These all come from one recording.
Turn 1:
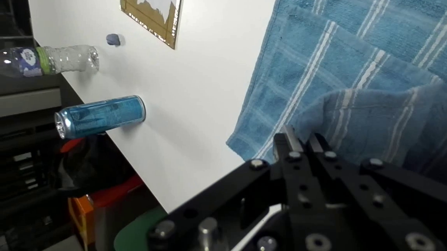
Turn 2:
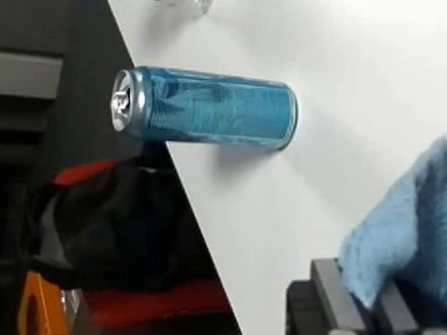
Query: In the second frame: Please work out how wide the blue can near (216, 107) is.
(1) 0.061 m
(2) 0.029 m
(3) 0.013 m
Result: (1) 0.061 m
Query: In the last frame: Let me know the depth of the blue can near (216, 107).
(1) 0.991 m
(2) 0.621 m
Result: (2) 0.621 m
